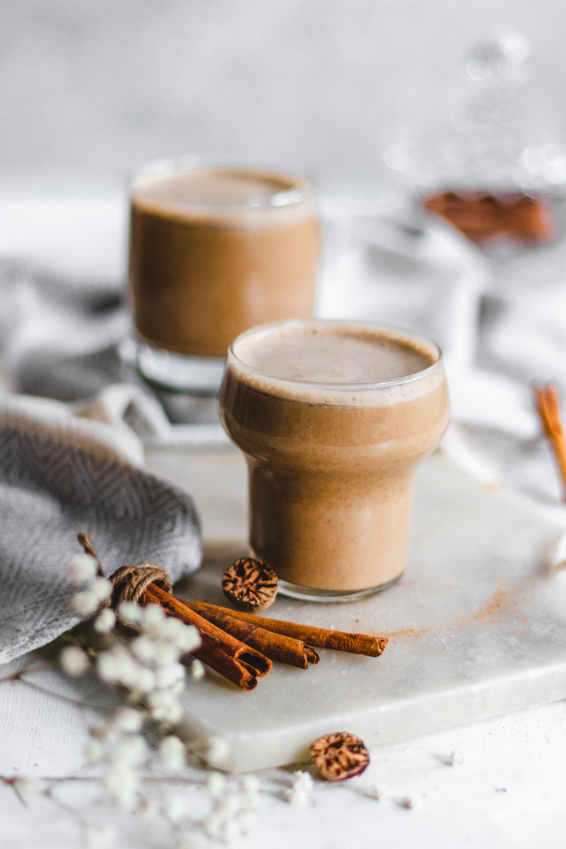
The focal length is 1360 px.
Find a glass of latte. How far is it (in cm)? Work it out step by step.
Location: (331, 446)
Endpoints: (331, 599), (334, 322)
Span in pixels = √((334 − 331)² + (599 − 322)²) = 277 px
True span ≈ 10.3 cm
Depth = focal length × true span ÷ span in pixels = 1360 × 10.3 ÷ 277 = 50.6 cm
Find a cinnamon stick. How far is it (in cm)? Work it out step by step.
Location: (309, 633)
Endpoints: (198, 604), (382, 650)
Span in pixels = √((382 − 198)² + (650 − 604)²) = 190 px
True span ≈ 6.7 cm
Depth = focal length × true span ÷ span in pixels = 1360 × 6.7 ÷ 190 = 48.0 cm
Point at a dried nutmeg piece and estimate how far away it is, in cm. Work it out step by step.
Location: (339, 755)
Endpoints: (311, 753), (368, 758)
Span in pixels = √((368 − 311)² + (758 − 753)²) = 57 px
True span ≈ 1.9 cm
Depth = focal length × true span ÷ span in pixels = 1360 × 1.9 ÷ 57 = 45.3 cm
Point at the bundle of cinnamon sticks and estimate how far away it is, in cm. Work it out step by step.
Location: (239, 629)
Endpoints: (78, 537), (378, 655)
Span in pixels = √((378 − 78)² + (655 − 537)²) = 322 px
True span ≈ 11.3 cm
Depth = focal length × true span ÷ span in pixels = 1360 × 11.3 ÷ 322 = 47.7 cm
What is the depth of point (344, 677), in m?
0.468
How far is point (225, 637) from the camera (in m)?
0.471
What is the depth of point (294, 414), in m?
0.483
